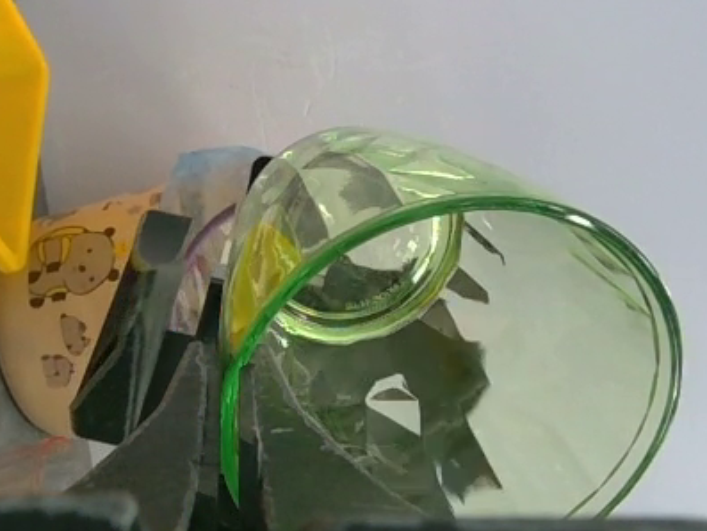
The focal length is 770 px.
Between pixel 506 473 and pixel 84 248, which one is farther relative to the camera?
pixel 84 248

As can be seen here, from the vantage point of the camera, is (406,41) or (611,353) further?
(406,41)

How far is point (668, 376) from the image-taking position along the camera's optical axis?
15.6cm

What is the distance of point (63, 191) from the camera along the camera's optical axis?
83.6 cm

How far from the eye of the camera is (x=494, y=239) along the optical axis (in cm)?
17.4

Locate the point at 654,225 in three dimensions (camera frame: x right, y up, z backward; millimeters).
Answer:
(298, 40, -821)

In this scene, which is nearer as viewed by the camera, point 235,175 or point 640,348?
point 640,348

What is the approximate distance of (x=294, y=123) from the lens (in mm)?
834

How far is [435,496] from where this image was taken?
0.163m

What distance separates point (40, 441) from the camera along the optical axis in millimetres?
658

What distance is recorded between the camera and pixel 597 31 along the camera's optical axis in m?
0.831

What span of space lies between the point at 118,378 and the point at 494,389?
11.6 cm

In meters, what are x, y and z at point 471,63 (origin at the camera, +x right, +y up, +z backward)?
(0.120, 0.213, -0.832)

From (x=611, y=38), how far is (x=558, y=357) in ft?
2.434

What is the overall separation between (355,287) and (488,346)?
0.106ft

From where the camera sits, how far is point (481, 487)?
0.164 metres

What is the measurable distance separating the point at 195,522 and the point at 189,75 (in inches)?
32.37

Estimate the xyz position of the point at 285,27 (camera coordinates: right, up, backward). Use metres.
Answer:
(-0.076, 0.261, -0.840)

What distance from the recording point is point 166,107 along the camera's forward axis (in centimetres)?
83.9

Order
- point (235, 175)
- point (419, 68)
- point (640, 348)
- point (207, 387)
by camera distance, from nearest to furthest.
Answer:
1. point (207, 387)
2. point (640, 348)
3. point (235, 175)
4. point (419, 68)

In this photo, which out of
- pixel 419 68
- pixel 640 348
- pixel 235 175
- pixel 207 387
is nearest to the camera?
pixel 207 387

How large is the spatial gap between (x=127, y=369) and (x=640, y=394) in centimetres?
14.0

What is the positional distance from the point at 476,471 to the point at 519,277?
4.2cm
